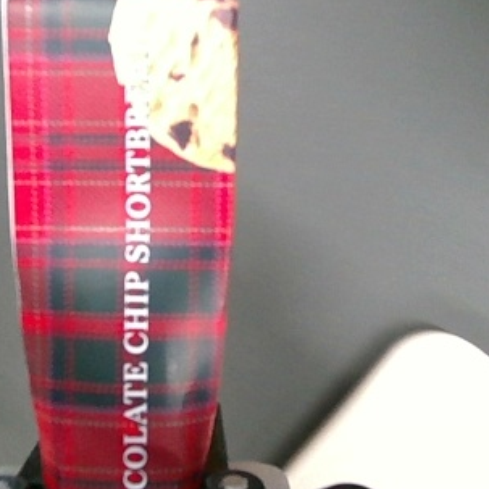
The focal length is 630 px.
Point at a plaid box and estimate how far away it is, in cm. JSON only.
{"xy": [70, 147], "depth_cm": 9.6}
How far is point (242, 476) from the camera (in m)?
0.12
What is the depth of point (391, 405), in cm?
37.7
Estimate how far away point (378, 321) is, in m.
0.37
